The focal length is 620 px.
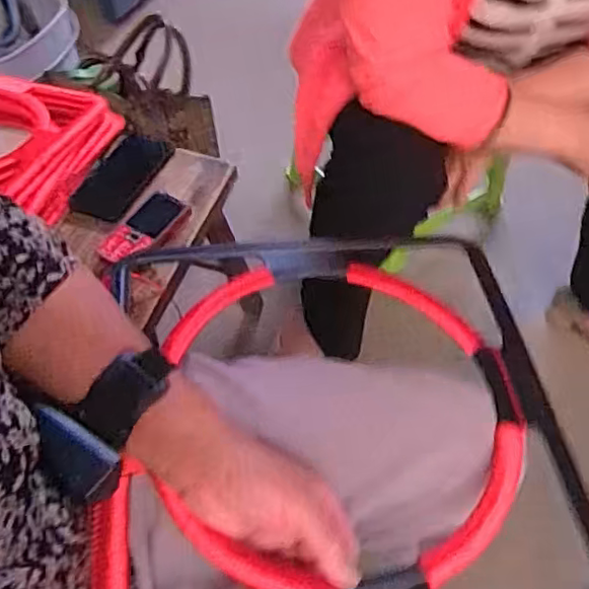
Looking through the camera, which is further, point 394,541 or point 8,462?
point 394,541

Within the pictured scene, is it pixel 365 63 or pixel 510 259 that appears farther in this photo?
pixel 510 259

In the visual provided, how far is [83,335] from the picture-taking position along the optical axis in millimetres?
385

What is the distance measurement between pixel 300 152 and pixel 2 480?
0.693 meters

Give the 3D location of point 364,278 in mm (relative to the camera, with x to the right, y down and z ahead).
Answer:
(60, -14, 531)

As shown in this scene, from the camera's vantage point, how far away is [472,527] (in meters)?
0.402

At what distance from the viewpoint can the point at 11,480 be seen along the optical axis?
26.7 centimetres

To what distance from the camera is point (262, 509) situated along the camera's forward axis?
1.228 feet

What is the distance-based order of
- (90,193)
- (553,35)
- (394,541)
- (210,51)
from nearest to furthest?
(394,541) → (553,35) → (90,193) → (210,51)

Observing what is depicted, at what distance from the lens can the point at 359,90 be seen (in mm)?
656

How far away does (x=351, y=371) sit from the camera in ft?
1.568

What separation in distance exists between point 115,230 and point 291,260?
341 mm

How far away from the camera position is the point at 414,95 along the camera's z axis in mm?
646

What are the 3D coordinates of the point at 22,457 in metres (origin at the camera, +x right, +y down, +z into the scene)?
(-0.123, 0.074, 0.278)

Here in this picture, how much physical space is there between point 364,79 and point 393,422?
1.218 ft

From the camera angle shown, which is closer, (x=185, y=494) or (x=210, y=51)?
(x=185, y=494)

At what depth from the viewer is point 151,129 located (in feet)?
3.442

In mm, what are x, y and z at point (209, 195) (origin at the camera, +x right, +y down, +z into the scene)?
(-115, -134, 838)

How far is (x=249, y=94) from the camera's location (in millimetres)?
1233

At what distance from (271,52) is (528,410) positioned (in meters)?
0.930

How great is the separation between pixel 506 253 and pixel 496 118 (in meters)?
0.664

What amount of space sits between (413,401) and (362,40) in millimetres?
371

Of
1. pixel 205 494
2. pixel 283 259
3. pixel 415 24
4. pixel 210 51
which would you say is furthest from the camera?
pixel 210 51
